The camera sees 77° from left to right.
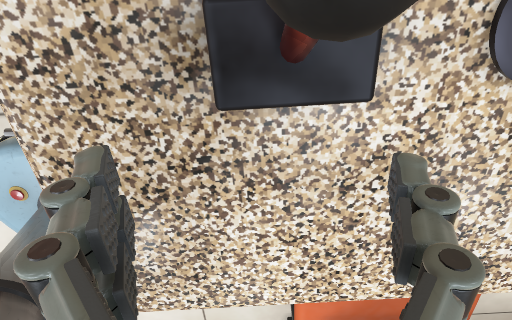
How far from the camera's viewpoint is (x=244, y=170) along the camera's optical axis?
26.8 cm

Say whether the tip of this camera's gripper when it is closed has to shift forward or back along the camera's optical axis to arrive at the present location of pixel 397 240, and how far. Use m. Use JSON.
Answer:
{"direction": "back", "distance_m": 0.043}

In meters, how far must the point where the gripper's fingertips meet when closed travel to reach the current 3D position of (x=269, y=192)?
0.14

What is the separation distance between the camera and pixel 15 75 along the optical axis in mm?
224

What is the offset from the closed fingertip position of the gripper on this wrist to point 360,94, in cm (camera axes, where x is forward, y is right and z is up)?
(3.3, 5.8, 4.5)

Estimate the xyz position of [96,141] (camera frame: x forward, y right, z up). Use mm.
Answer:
(251, -124, 14)

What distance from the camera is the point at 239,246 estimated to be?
0.31 meters

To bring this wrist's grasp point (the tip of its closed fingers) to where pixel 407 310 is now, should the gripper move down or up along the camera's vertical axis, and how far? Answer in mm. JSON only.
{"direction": "down", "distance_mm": 27}

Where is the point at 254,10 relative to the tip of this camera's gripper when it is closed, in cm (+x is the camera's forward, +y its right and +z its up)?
(1.0, 0.0, 8.0)

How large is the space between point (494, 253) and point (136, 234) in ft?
1.15

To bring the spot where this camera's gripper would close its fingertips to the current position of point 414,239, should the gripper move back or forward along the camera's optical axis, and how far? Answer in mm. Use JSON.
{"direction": "back", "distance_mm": 49}

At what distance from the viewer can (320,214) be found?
0.965 feet

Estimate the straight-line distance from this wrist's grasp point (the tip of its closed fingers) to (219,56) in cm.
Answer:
6.8

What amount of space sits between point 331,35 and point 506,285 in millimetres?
411

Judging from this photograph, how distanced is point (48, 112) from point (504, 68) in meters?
0.32

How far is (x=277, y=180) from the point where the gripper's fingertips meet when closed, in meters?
0.13

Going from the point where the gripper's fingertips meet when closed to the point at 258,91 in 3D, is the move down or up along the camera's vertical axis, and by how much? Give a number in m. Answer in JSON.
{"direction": "up", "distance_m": 0.046}

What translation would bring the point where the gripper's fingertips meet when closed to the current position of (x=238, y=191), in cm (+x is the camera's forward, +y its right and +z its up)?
(13.3, -1.5, -1.9)

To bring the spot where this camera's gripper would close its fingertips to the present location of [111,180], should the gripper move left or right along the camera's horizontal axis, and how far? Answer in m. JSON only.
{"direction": "left", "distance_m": 0.056}

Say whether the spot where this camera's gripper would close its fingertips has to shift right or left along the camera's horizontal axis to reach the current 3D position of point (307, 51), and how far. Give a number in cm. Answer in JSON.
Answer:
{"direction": "right", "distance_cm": 2.3}
